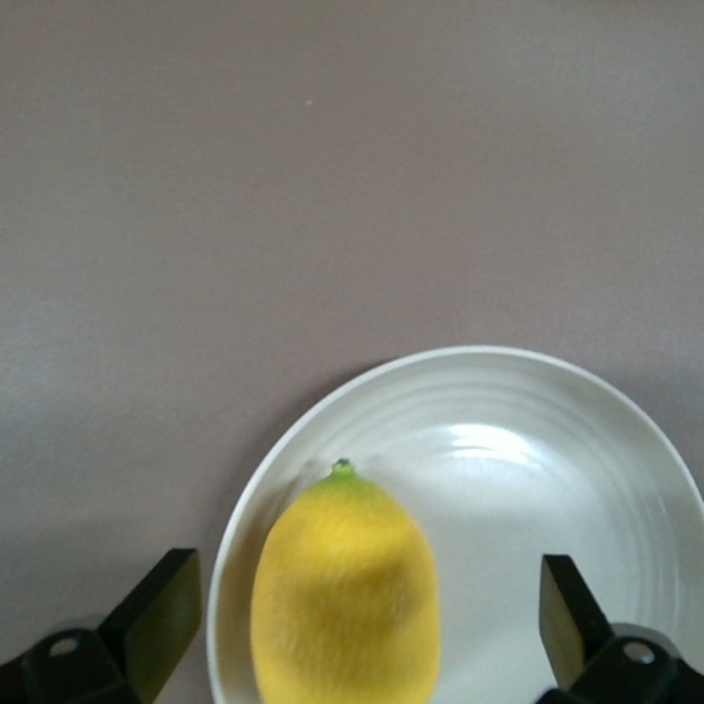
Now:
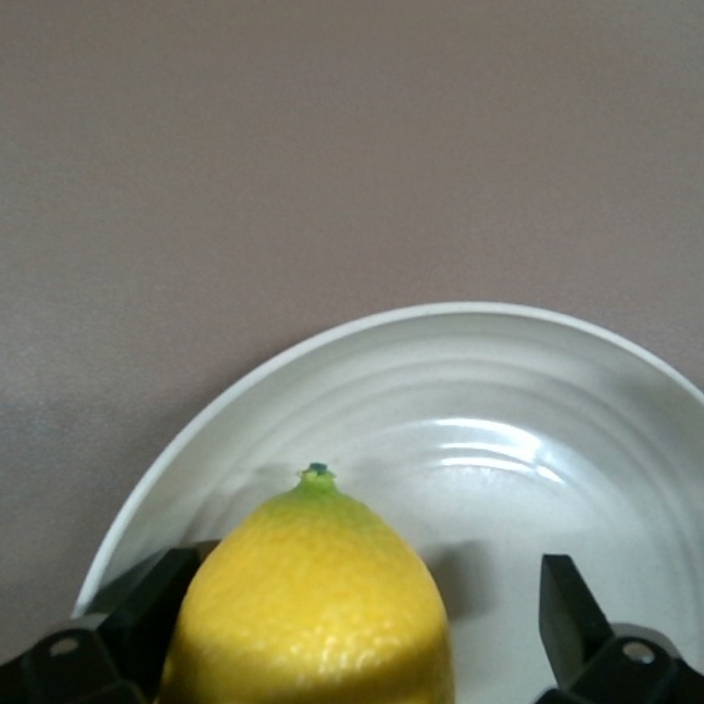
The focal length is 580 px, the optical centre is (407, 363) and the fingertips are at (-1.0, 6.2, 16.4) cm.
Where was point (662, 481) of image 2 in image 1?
[611, 464]
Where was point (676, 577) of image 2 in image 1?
[622, 533]
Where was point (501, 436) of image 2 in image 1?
[493, 435]
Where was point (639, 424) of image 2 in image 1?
[592, 424]
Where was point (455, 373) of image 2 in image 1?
[459, 392]
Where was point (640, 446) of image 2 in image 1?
[594, 440]
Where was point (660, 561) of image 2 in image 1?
[611, 522]
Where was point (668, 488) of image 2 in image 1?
[615, 470]
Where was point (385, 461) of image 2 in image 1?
[411, 455]
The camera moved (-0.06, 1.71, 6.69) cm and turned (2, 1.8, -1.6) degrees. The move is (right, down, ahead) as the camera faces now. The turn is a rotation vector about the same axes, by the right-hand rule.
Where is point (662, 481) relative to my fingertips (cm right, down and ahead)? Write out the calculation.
In image 1: (611, 464)
Lens distortion: small
Without the rotation = (611, 464) rotated by (-2, -1.8, 1.6) degrees = (589, 489)
Shift in x = 589 − 662 = -73 px
Pixels from centre = 589 − 407 = 182 px
Depth = (focal length × move right − pixels from centre × move ahead) / shift = (580 × (-0.06) − 182 × 6.69) / (-73) = (-34.8 − 1217.58) / (-73) = -1252.38 / (-73) = 17.2 cm
Right of the camera = (x − centre x) × depth / focal length = (662 − 407) × 17.2 / 580 = 7.6 cm
Down from the camera = (y − centre y) × depth / focal length = (481 − 363) × 17.2 / 580 = 3.5 cm
From the fingertips = (right, down, depth) − fingertips = (7.6, 3.5, 17.2) − (-1.0, 6.2, 16.4) = (8.6, -2.7, 0.8) cm
Would the fingertips close on that exact spot? no
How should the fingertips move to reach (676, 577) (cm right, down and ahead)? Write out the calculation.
In image 1: (622, 533)
Lens distortion: small
Without the rotation = (622, 533) rotated by (-2, -1.8, 1.6) degrees = (599, 559)
Shift in x = 599 − 676 = -77 px
Pixels from centre = 599 − 407 = 192 px
Depth = (focal length × move right − pixels from centre × move ahead) / shift = (580 × (-0.06) − 192 × 6.69) / (-77) = (-34.8 − 1284.48) / (-77) = -1319.28 / (-77) = 17.1 cm
Right of the camera ≈ 8.0 cm
Down from the camera ≈ 6.4 cm
From the fingertips = (right, down, depth) − fingertips = (8.0, 6.4, 17.1) − (-1.0, 6.2, 16.4) = (9.0, 0.2, 0.7) cm
Would the fingertips close on that exact spot? no
